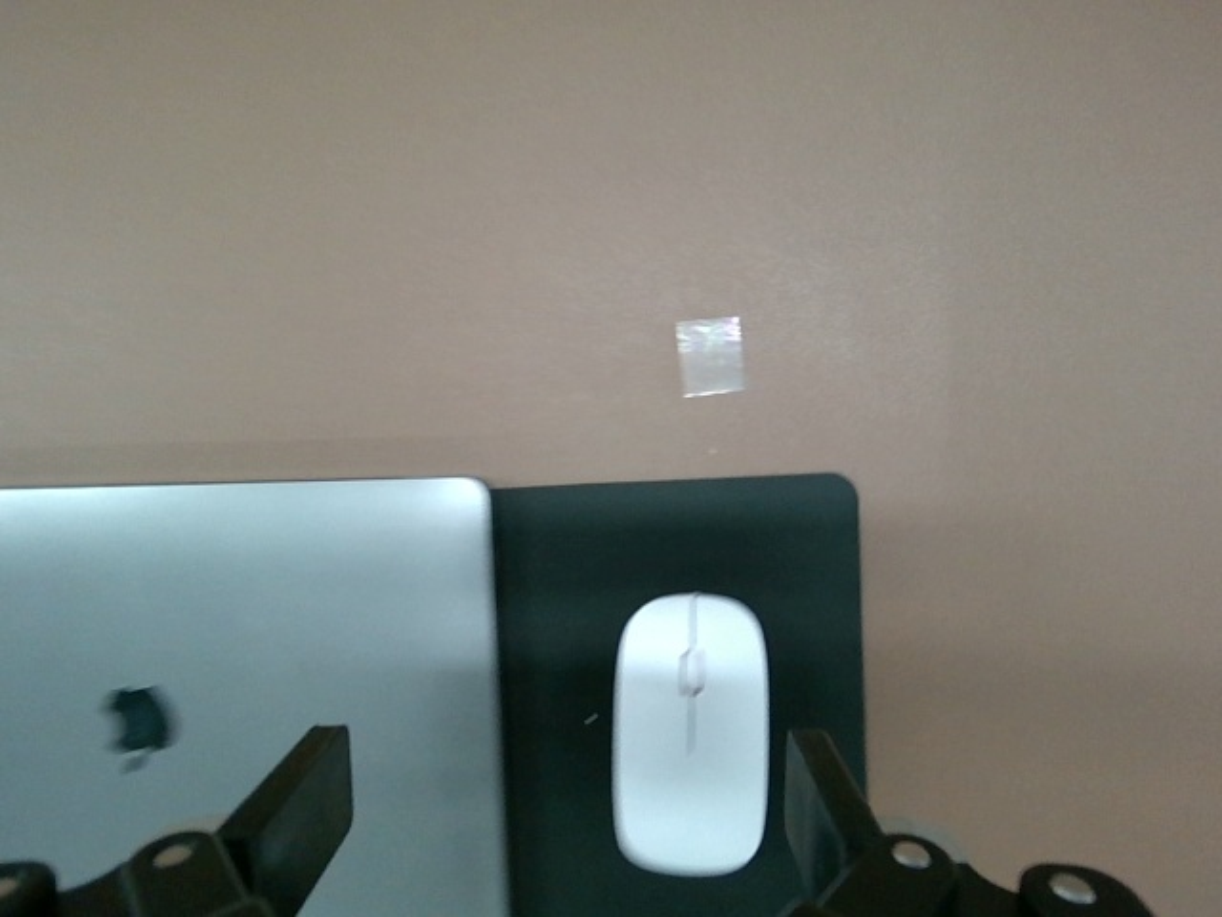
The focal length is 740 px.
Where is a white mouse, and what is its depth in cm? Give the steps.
Pixel: (690, 734)
Edge pixels: (691, 595), (691, 875)
Apparent size = 875 - 595 = 280 px
True size ≈ 11.6 cm
Distance from the camera = focal length · true size / apparent size = 740 · 11.6 / 280 = 30.7 cm
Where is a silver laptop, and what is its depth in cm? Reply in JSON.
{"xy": [188, 625], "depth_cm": 30.5}
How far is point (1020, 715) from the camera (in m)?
0.291
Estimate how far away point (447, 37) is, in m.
0.297
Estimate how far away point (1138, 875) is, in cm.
29.0
